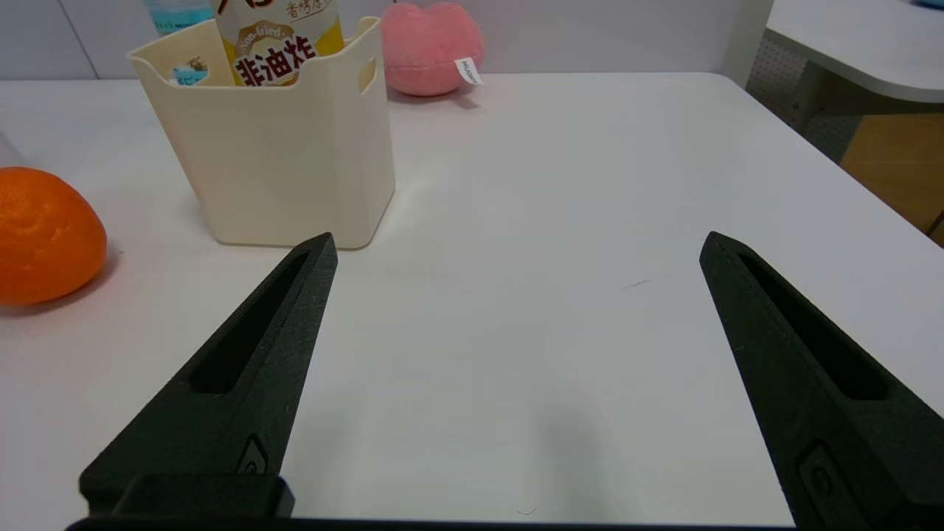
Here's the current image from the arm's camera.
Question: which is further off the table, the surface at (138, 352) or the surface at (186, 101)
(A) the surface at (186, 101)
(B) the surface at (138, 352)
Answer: A

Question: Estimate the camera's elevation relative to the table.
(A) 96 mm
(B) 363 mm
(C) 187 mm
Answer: C

